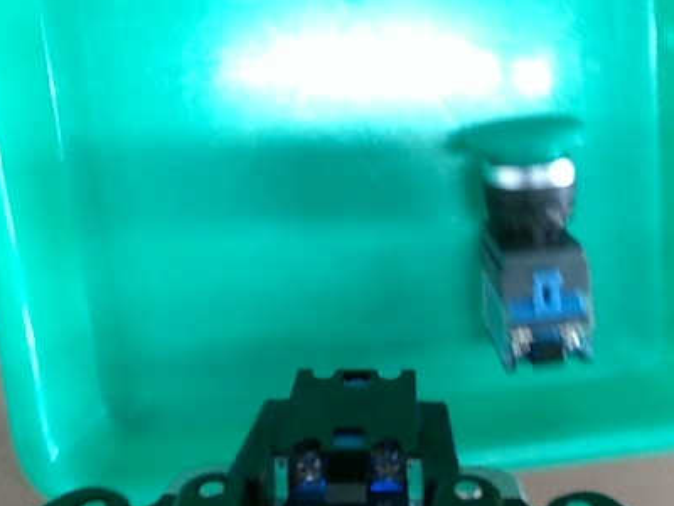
Need depth of the spot at pixel (245,429) from the camera.
Around 9.8 inches.
Is the held button at (344,498) or is the green button at (533,245) the farther one from the camera?
The green button.
The spot at pixel (619,461) is how far from the camera?
Around 10.0 inches.
Checking: how far is the spot at pixel (476,383) from my camera right now?
Around 9.7 inches.
From where this photo was taken, how far away is the spot at pixel (567,27)?
Around 8.6 inches.
So how far is the held button at (344,498) from the green button at (533,245)?
Around 4.3 inches.
Camera-to-spot at pixel (272,83) range?
Around 8.9 inches.
